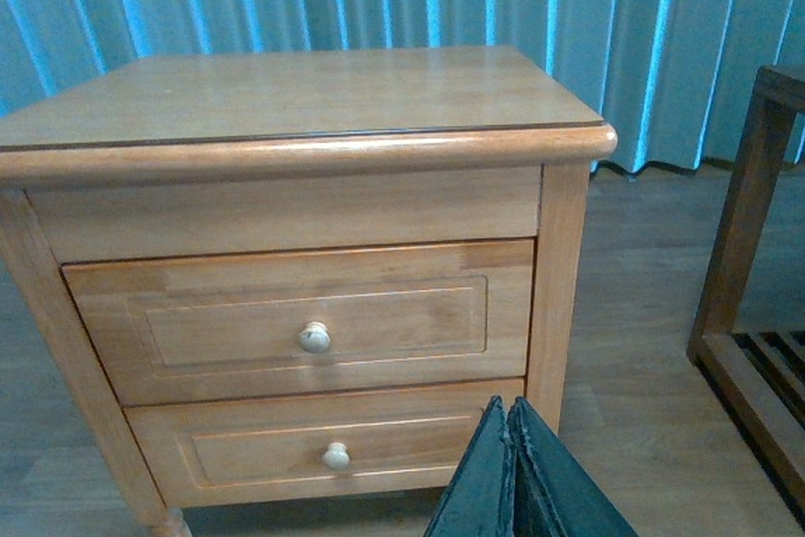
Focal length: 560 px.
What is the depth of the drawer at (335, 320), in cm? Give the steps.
Physical size ≈ 36.8 cm
Edges: (90, 336), (528, 309)
Apparent size = √((528 − 90)² + (336 − 309)²) = 439 px
Depth = focal length × physical size / apparent size = 560 × 36.8 / 439 = 46.9 cm
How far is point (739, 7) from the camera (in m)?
1.46
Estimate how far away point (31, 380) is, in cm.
91.6
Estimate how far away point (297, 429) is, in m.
0.54
